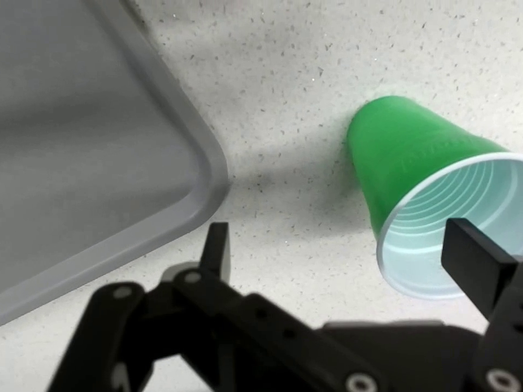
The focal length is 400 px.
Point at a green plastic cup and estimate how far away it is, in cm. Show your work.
Location: (513, 191)
Edge pixels: (401, 291), (474, 135)
Span in pixels = √((474 - 401)² + (291 - 135)²) = 172 px
Physical span ≈ 8.7 cm
Depth = focal length · physical span / span in pixels = 400 · 8.7 / 172 = 20.2 cm
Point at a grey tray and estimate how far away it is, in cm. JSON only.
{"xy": [68, 164], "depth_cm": 27.8}
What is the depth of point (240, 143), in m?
0.285
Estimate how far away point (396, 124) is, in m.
0.232
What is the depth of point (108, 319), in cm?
9.4
